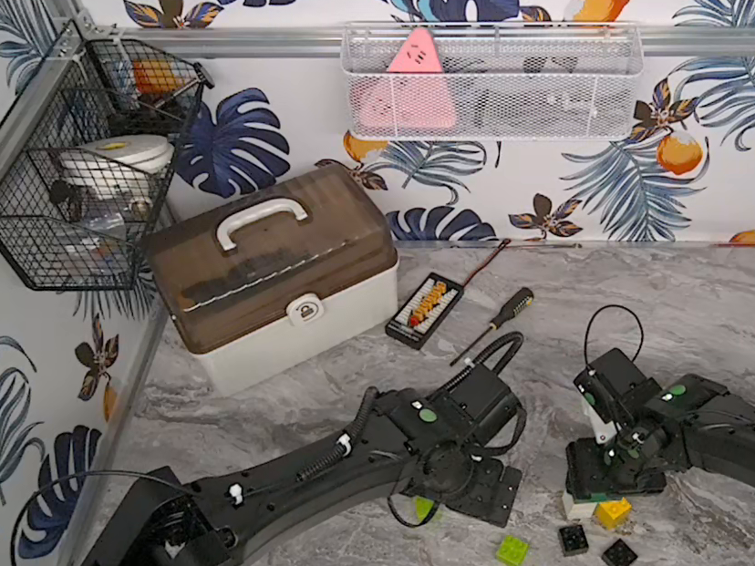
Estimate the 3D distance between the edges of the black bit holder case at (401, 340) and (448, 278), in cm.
13.4
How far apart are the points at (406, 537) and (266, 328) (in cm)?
34.2
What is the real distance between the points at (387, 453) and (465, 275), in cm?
65.8
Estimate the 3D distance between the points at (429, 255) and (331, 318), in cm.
28.5
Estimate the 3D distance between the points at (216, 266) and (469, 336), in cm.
40.2
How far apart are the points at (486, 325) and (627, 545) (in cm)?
40.7
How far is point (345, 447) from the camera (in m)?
0.533
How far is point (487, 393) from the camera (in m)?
0.664
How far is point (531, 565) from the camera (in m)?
0.875
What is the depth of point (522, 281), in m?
1.186
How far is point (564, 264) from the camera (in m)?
1.206
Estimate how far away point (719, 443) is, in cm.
58.6
